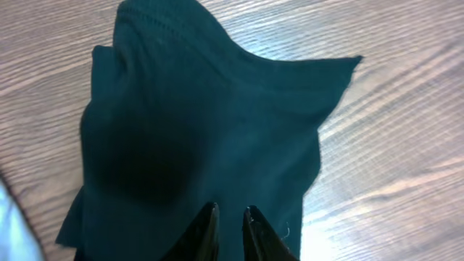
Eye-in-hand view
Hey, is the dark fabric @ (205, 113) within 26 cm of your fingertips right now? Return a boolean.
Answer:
True
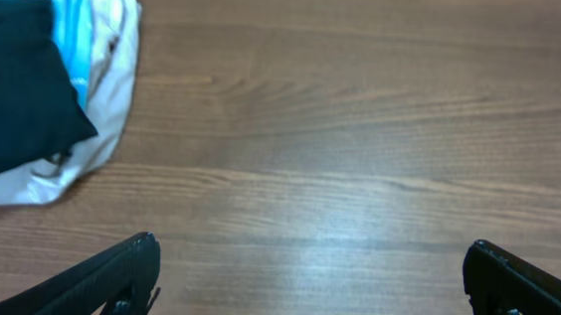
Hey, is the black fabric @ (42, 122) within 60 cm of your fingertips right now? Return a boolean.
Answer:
True
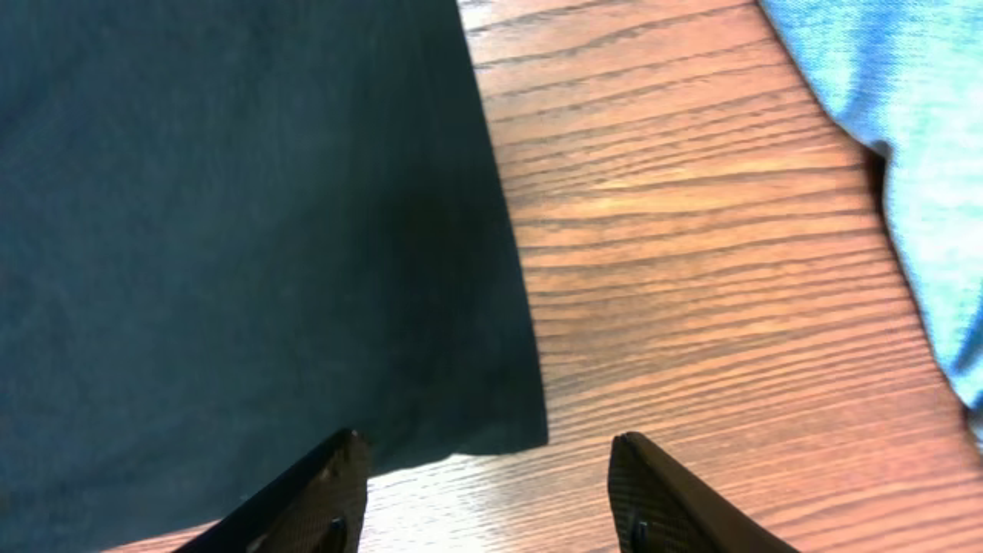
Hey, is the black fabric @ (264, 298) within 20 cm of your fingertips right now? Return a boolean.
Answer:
True
